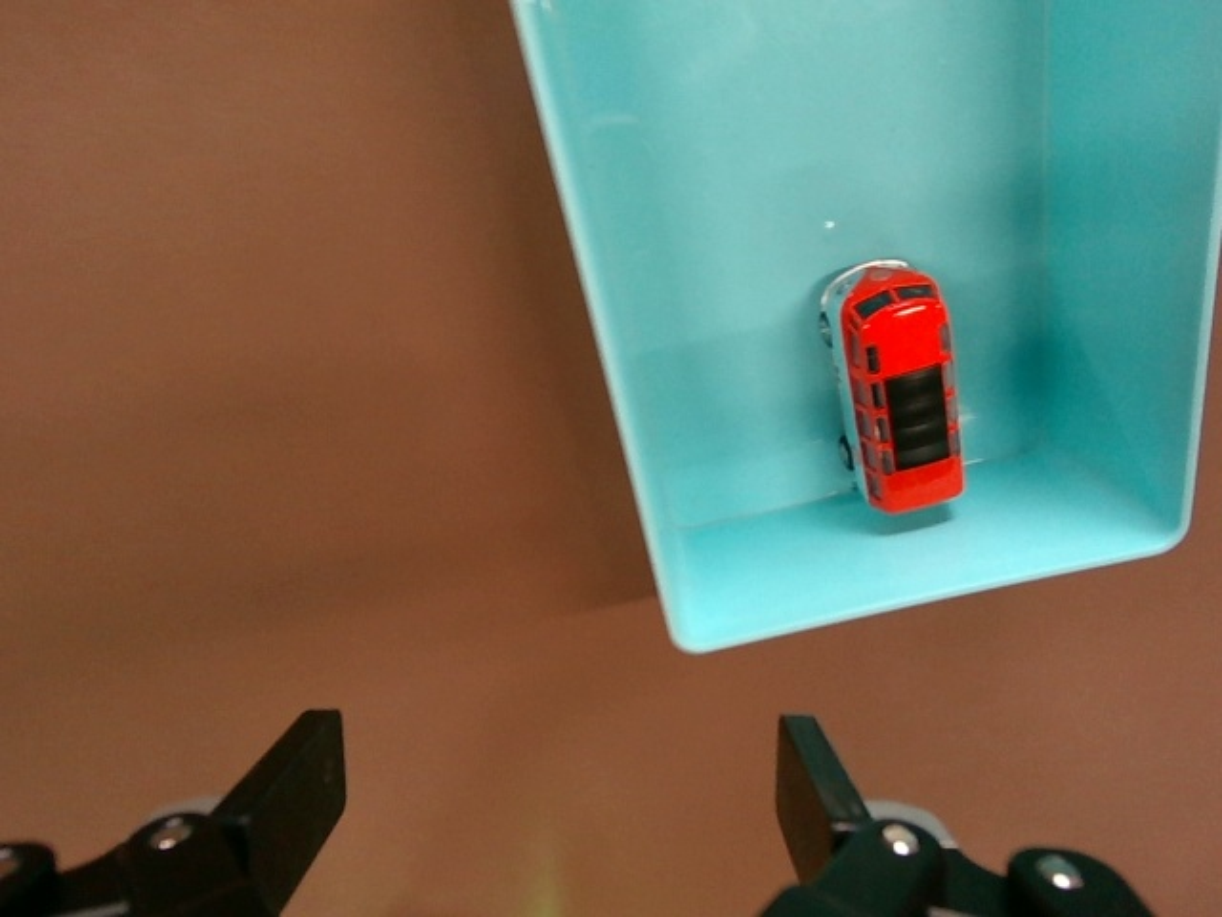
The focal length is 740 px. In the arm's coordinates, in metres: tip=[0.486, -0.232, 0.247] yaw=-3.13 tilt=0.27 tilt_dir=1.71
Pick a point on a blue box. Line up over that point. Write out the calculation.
Blue box: at (749, 148)
Spot straight below the gripper: (572, 395)
Gap right in the image: about 0.088 m
Gap up in the image: about 0.122 m
Image right, in the arm's axes = (cos(yaw), sin(yaw)) = (cos(-3.13), sin(-3.13)) = (-1.000, -0.012)
Image up, in the arm's axes = (-sin(yaw), cos(yaw)) = (0.012, -1.000)
Move = gap right * image right + gap up * image up = 0.088 * (-1.000, -0.012) + 0.122 * (0.012, -1.000) = (-0.087, -0.123) m
Goal = tip + move = (0.486, -0.232) + (-0.087, -0.123) = (0.399, -0.355) m
Distance to move = sqrt((-0.087)^2 + (-0.123)^2) = 0.151 m
Already lined up (within 0.02 m)? 0.151 >= 0.02, so no
